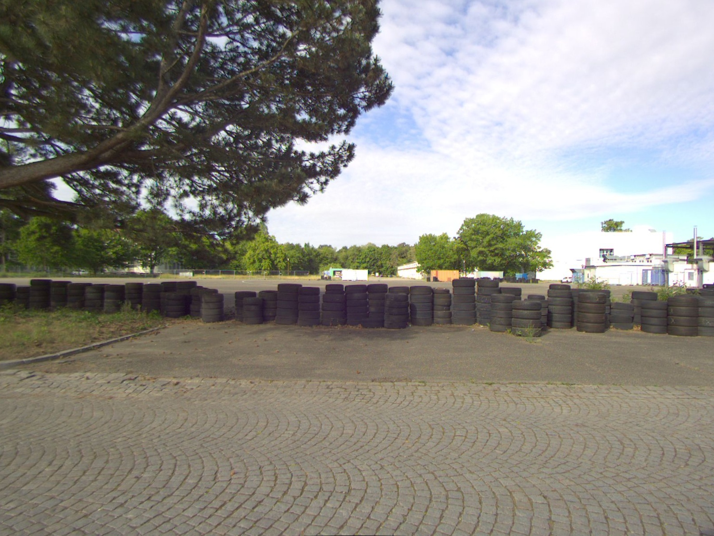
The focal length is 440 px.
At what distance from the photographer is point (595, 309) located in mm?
11697

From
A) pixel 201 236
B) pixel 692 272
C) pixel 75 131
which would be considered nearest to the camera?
pixel 75 131

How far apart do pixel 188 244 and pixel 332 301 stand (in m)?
6.11

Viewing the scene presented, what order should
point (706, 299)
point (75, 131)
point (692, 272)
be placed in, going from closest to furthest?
point (75, 131) → point (706, 299) → point (692, 272)

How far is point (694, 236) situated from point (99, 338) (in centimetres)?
8276

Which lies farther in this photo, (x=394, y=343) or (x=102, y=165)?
(x=102, y=165)

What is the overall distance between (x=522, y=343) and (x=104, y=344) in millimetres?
8102

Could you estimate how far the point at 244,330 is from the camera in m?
10.2

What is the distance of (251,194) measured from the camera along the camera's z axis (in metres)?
8.37

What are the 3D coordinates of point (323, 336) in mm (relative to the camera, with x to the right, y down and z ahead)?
(-731, 1423, 9557)

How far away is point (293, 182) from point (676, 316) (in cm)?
1079

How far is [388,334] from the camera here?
982 centimetres

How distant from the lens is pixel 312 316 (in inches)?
502

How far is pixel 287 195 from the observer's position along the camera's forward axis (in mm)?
8816

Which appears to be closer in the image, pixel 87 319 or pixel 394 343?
pixel 394 343

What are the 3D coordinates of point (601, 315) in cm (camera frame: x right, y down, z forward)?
(719, 135, 1292)

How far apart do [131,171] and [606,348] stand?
50.4 ft

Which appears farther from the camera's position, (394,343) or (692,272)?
(692,272)

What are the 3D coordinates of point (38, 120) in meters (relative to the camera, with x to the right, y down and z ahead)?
(-4.51, -2.00, 6.23)

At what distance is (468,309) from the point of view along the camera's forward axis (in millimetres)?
12777

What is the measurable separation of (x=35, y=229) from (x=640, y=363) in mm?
17347

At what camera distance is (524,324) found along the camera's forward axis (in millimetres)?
9776

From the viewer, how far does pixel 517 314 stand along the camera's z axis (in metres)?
10.6
